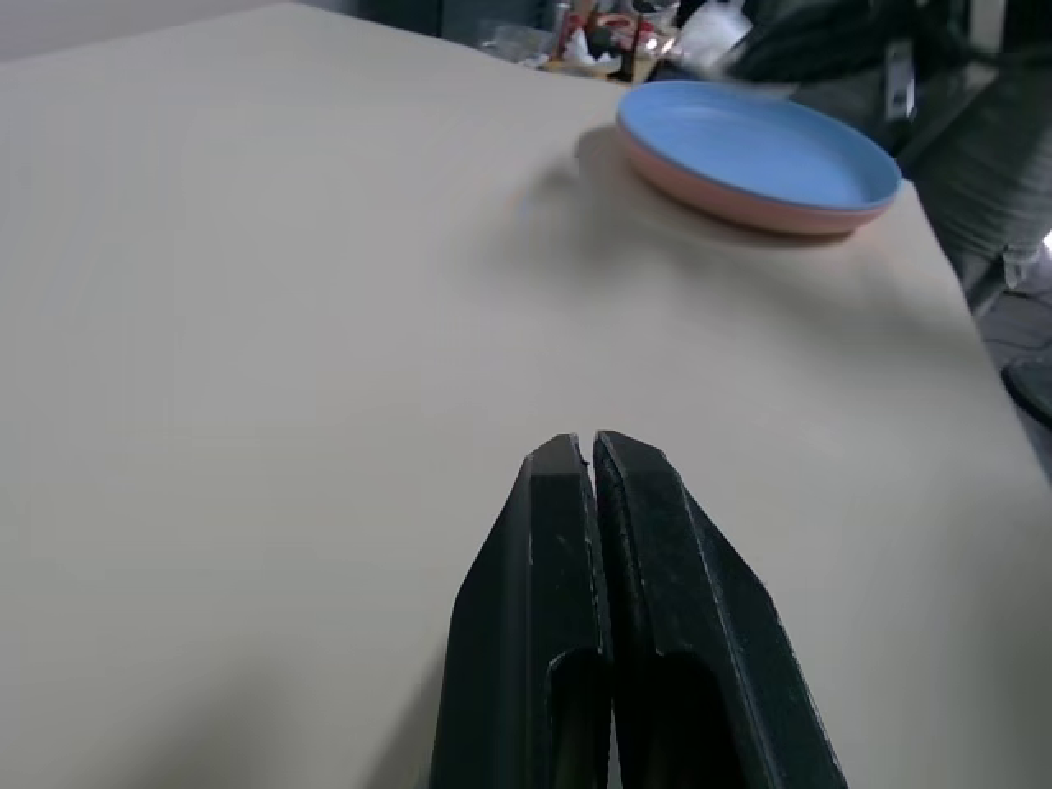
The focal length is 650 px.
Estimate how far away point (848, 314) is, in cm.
32.4
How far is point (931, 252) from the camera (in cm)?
40.5
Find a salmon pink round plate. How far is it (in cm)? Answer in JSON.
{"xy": [740, 206], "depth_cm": 35.9}
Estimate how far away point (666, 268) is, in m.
0.324
